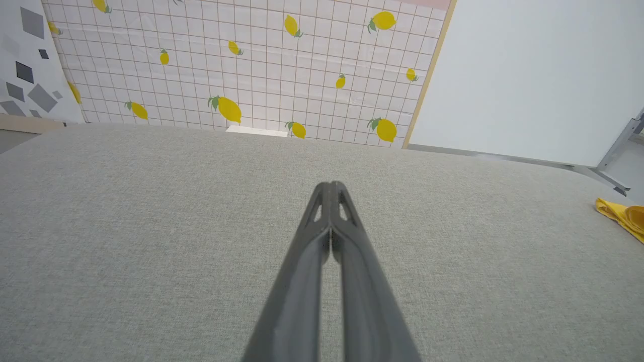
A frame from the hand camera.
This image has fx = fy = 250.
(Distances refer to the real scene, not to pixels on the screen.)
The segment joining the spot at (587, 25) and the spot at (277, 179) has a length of 54 inches.
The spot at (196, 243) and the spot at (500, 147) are 55 inches apart.
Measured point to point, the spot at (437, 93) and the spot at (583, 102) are 27 inches apart.
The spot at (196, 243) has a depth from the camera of 9 inches.
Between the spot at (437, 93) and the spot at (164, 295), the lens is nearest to the spot at (164, 295).
